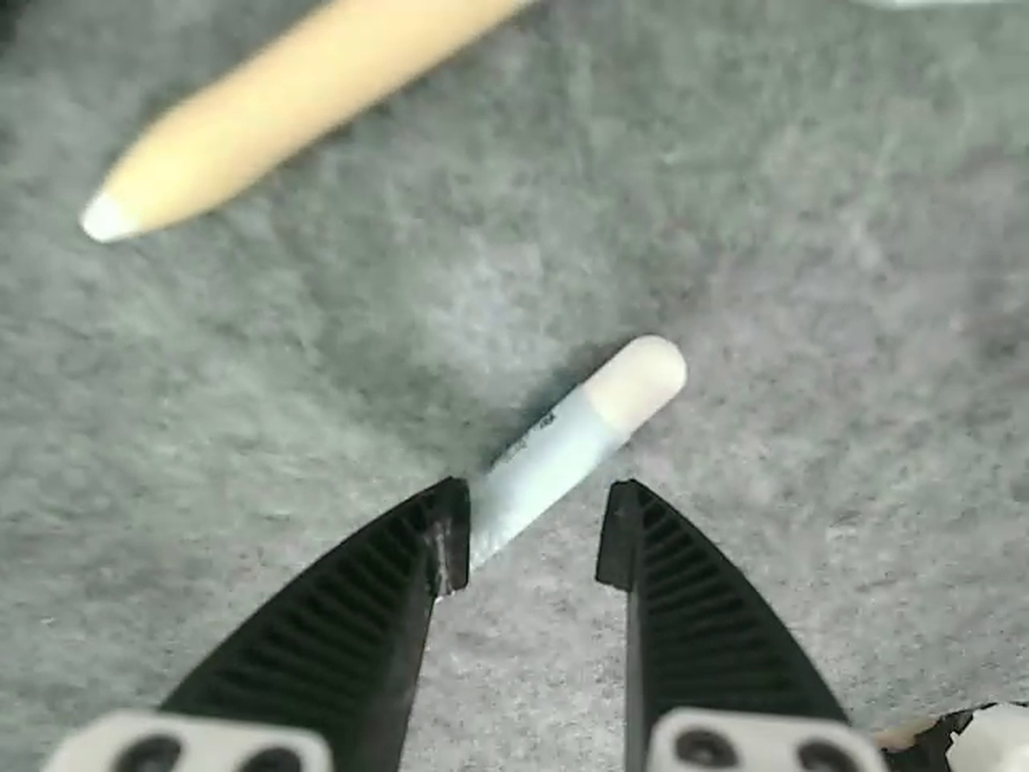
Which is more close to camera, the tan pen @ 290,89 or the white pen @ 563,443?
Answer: tan pen
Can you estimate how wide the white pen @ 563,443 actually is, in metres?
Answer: 0.012
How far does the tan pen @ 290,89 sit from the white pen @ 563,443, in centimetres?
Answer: 6.4
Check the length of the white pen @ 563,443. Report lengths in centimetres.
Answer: 4.6
